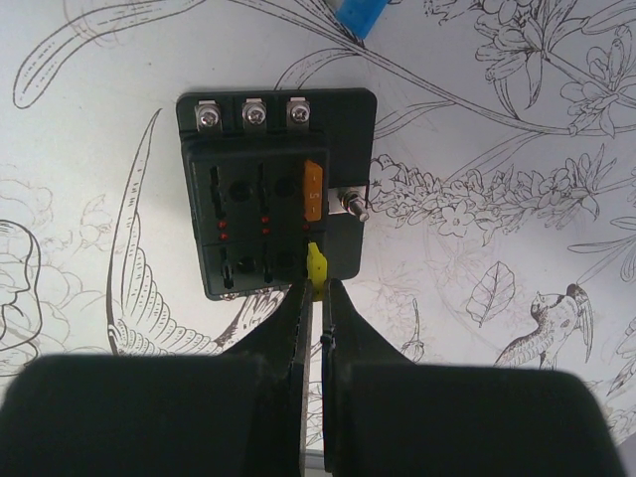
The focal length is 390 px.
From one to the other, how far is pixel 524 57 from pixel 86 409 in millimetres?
184

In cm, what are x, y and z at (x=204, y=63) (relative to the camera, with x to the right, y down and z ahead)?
(-3.8, -5.7, 12.5)

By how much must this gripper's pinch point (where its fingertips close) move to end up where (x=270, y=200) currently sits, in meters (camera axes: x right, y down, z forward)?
(-0.012, -0.032, -0.015)

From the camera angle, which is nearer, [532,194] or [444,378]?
[444,378]

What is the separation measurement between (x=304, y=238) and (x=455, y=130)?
81mm

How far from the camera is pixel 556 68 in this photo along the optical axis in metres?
0.164

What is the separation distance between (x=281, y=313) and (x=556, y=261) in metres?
0.200

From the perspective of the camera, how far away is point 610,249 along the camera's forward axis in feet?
0.798

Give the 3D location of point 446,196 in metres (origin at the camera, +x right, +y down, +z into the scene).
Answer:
(0.059, -0.021, 0.182)

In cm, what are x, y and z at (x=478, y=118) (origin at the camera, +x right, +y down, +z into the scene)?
(6.7, -5.2, 16.6)

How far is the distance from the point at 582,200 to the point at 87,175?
236mm

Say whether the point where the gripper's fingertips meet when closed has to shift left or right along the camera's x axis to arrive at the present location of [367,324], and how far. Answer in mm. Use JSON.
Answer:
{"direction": "right", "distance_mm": 17}

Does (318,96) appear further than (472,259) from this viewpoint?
No

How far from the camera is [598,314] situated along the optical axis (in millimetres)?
280

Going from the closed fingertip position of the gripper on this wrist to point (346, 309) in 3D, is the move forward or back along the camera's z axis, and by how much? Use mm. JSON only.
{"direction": "back", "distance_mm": 41}

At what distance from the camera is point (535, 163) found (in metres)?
0.188

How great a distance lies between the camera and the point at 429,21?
13.8 centimetres

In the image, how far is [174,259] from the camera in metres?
0.158

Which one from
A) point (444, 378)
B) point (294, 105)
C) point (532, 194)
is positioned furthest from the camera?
point (532, 194)

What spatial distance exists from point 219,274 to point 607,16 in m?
0.187

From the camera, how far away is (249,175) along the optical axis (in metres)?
0.127

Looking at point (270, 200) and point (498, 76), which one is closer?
point (270, 200)

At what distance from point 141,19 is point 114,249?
3.21 inches

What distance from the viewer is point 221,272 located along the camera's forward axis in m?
0.143

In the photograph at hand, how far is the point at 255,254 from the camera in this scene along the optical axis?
14.4 cm

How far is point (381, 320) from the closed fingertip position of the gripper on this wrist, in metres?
0.080

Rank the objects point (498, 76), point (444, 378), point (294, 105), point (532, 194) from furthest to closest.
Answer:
point (532, 194)
point (498, 76)
point (294, 105)
point (444, 378)
